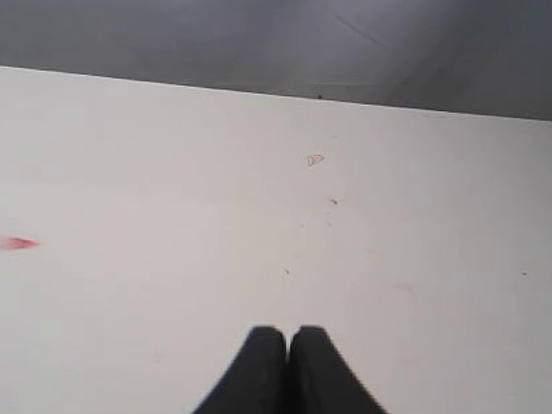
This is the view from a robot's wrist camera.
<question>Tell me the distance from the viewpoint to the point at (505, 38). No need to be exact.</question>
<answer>That's 0.96 meters.</answer>
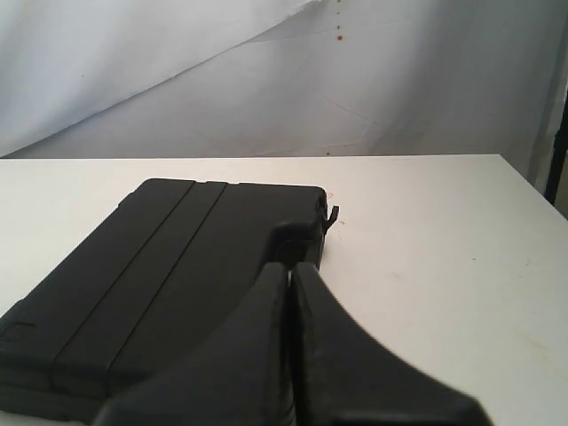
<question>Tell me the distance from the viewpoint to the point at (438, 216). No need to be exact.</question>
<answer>That's 0.54 meters.</answer>
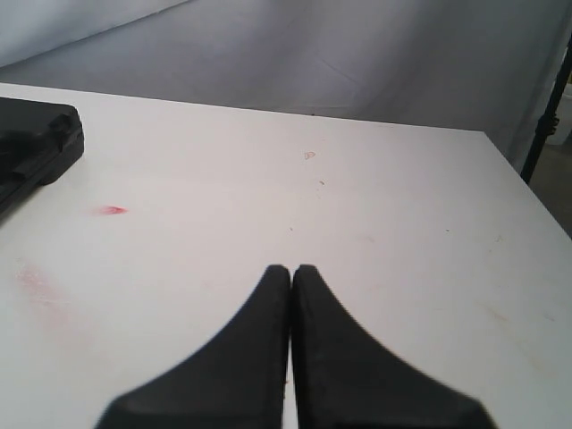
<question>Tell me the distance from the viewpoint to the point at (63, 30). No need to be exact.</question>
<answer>That's 0.89 meters.</answer>
